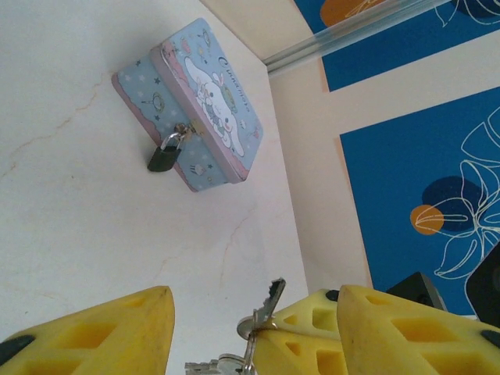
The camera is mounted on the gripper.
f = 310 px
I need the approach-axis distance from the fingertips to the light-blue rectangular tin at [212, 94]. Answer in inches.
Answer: 11.5 in
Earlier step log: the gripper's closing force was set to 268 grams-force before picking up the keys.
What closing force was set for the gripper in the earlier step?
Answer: 268 grams-force
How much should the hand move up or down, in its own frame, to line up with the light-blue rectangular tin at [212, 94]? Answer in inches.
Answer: Up by 0.6 in
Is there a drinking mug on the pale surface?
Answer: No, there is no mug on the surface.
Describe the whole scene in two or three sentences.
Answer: A light-blue and pink box decorated with a white cartoon character sits on a pale, marble-like surface, with a padlock on its front. Yellow gripper fingers reach in from the bottom of the view, with some keys between them. Blue panels with white line drawings and orange circles are on the right.
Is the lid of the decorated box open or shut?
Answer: The lid is shut.
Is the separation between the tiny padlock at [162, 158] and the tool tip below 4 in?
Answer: Nope
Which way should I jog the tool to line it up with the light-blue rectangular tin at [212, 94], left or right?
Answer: Left
